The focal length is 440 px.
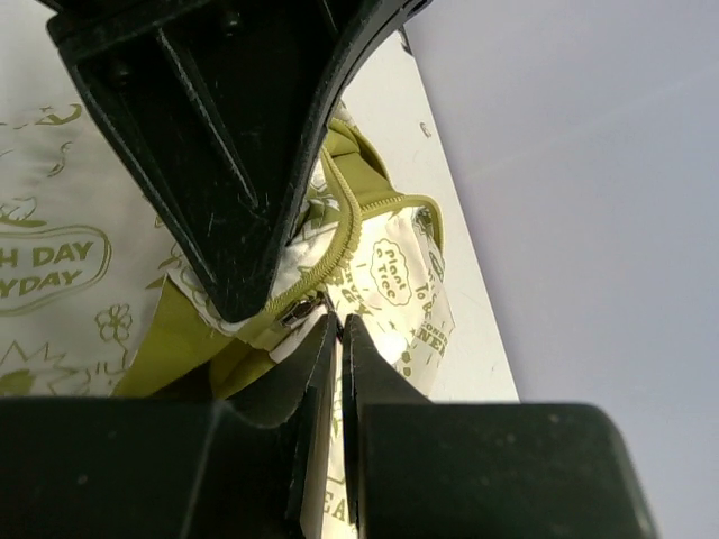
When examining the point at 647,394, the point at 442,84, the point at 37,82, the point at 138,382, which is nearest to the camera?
the point at 138,382

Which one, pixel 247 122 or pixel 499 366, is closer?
pixel 247 122

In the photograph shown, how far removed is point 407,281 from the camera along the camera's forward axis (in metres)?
0.322

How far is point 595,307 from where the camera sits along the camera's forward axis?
2.013ft

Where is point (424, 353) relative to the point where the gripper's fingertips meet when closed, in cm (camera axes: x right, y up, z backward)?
(6.0, -4.8, -22.2)

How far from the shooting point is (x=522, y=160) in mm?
666

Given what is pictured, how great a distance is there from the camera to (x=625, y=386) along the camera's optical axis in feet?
1.953

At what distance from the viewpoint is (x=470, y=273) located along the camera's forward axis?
2.175 ft

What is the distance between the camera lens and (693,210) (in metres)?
0.542

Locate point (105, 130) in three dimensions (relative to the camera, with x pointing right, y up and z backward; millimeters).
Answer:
(-62, 36, -107)

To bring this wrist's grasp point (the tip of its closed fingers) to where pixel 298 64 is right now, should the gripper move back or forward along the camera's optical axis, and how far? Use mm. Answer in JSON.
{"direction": "back", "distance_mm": 34}

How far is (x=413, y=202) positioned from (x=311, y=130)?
0.229 metres

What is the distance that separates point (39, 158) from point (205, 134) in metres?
0.169

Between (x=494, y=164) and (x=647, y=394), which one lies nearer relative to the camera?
(x=647, y=394)

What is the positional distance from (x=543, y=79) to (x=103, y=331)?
0.665 m

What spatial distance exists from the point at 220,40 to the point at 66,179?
0.166 m

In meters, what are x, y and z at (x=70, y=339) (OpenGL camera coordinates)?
(-0.139, -0.030, -0.209)

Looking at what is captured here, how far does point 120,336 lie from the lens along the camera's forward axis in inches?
8.61

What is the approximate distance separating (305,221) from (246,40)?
0.223 feet

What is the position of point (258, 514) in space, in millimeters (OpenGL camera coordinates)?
(-10, -25, -45)

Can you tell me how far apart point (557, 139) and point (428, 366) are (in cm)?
44.4

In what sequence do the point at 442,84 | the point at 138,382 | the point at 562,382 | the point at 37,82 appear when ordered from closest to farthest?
the point at 138,382 < the point at 37,82 < the point at 562,382 < the point at 442,84

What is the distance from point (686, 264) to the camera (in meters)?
0.549

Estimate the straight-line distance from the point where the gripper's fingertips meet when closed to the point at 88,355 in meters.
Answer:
0.142

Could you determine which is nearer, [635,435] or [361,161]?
[361,161]

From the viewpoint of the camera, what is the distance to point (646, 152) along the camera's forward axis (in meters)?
0.570

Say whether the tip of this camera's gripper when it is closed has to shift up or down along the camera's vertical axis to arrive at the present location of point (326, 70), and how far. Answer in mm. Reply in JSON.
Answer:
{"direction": "up", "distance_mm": 68}
